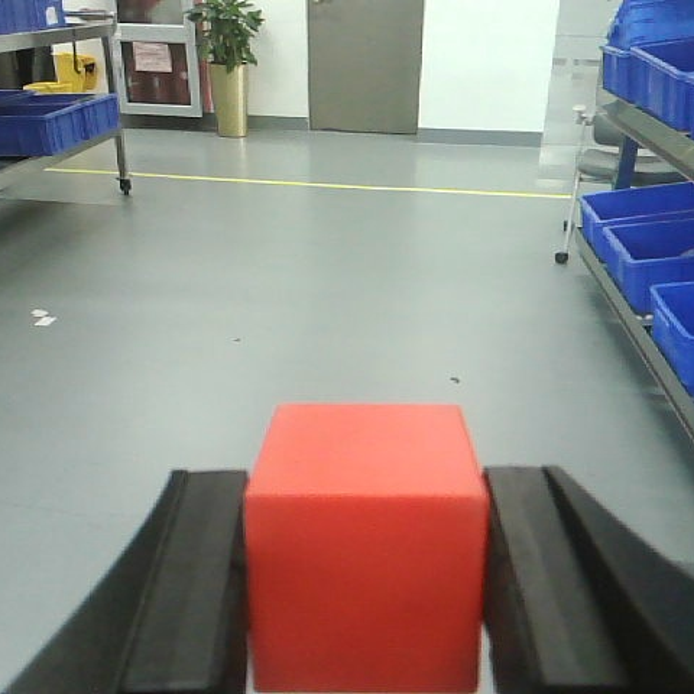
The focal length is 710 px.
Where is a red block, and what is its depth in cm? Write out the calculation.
Position in the image: (369, 505)
Endpoints: (247, 548), (485, 548)
Span in pixels = 485 - 247 = 238 px
True span ≈ 3.2 cm
Distance from the camera = focal length · true span / span in pixels = 710 · 3.2 / 238 = 9.5 cm
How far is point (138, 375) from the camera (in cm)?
213.7
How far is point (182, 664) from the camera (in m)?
0.07
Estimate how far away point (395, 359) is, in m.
2.25
